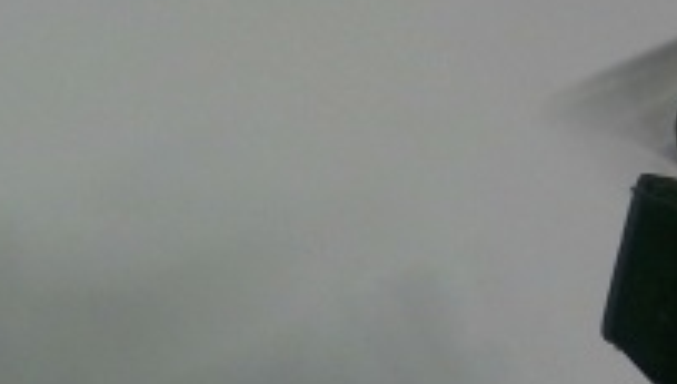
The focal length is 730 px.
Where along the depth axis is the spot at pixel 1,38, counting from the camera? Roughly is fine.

16 centimeters

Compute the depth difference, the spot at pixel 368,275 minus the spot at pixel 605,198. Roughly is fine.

-4 centimeters

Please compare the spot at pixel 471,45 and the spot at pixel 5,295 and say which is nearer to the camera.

the spot at pixel 5,295

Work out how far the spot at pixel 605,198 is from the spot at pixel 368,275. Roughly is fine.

8 centimeters

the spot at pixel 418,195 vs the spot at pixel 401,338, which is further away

the spot at pixel 418,195

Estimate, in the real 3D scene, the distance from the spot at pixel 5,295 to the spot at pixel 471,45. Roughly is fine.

16 centimeters

